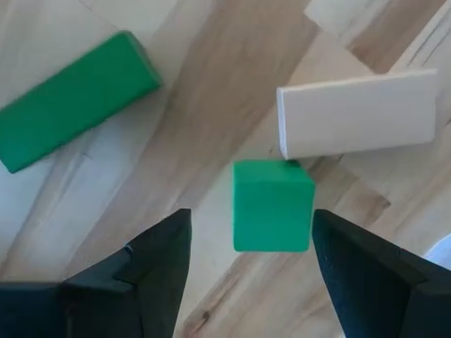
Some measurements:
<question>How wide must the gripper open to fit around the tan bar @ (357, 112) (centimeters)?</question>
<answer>3.0 cm</answer>
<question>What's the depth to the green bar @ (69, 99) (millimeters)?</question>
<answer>119 mm</answer>
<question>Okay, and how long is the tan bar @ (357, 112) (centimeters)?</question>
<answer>6.4 cm</answer>
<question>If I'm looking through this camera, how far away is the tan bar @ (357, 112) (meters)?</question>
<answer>0.125 m</answer>
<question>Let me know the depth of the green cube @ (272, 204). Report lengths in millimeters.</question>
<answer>115 mm</answer>
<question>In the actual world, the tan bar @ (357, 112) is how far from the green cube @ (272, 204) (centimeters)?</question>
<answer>5.3 cm</answer>
